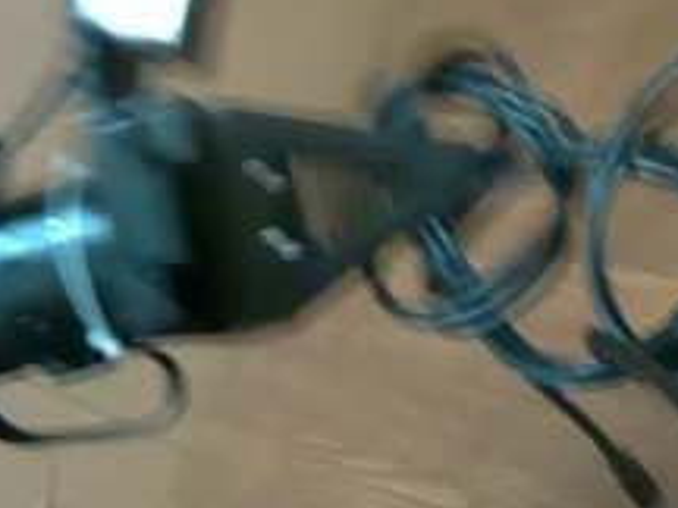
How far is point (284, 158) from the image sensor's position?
306mm

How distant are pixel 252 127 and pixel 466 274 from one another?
0.079 metres

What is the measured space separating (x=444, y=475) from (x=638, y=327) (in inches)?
6.61

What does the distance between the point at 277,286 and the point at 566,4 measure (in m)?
0.588

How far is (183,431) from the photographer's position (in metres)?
1.024

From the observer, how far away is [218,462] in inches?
37.56

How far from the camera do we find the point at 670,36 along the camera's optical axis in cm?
67.3

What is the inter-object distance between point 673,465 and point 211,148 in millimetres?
309

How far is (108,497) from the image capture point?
39.17 inches

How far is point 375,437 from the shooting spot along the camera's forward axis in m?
0.743

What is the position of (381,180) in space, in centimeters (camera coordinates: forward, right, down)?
(31.3, 1.4, -2.2)

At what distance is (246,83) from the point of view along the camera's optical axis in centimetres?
105.4

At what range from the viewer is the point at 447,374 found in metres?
0.702

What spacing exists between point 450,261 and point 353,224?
0.112ft

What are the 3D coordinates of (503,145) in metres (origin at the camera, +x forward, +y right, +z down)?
(0.319, 0.053, -0.034)

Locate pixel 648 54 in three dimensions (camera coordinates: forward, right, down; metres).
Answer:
(0.683, 0.212, -0.136)

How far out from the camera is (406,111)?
0.329 metres
